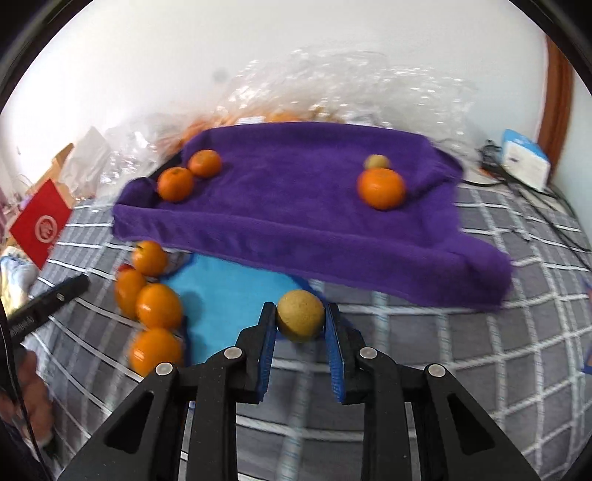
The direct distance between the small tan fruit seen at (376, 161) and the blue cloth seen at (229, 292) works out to 18.7 cm.
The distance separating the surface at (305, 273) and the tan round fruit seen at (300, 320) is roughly 5.0 cm.
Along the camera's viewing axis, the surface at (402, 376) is 6.6 cm out.
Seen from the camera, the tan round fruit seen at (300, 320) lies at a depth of 10.6 cm.
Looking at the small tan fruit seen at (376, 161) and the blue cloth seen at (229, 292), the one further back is the small tan fruit.
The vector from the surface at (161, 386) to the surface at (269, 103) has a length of 40.7 cm.
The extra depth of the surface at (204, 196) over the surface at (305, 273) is 7.7 cm.
